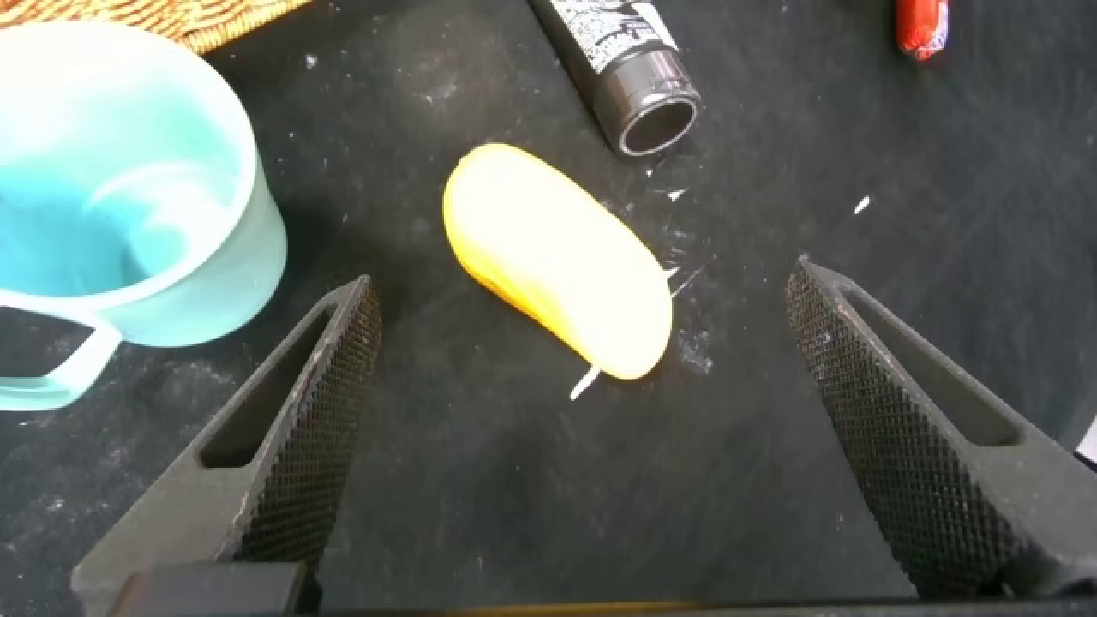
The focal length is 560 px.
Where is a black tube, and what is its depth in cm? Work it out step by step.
Position in the image: (621, 69)
Opposite edges: (577, 86), (670, 35)
Apparent size = √((670 − 577)² + (86 − 35)²) = 106 px
True size ≈ 5.1 cm
Depth = focal length × true size ÷ apparent size = 560 × 5.1 ÷ 106 = 26.9 cm
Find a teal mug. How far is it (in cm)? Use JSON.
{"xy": [119, 204], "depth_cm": 21.0}
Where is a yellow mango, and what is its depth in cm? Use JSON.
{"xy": [557, 281], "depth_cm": 22.3}
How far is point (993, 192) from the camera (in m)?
0.369
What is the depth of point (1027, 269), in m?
0.360
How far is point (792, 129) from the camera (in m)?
0.335
